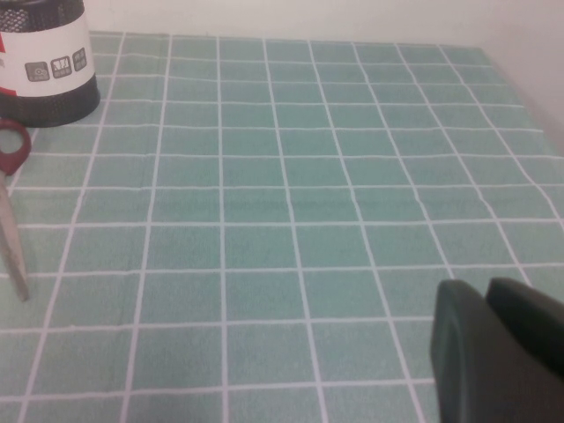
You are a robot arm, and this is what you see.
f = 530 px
Which is the more faraway one, the surface at (227, 342) or the surface at (56, 182)?
=> the surface at (56, 182)
Which is the more faraway one, the surface at (453, 61) or the surface at (308, 305)?
=> the surface at (453, 61)
What is the depth value of the surface at (233, 261) (inches)?
=> approx. 13.2 inches
How far away from the viewer does the surface at (237, 275) sit (inches)?
=> approx. 13.0 inches
Checking: how far is the surface at (555, 269) from my camera right now (inches)?
=> approx. 14.1 inches
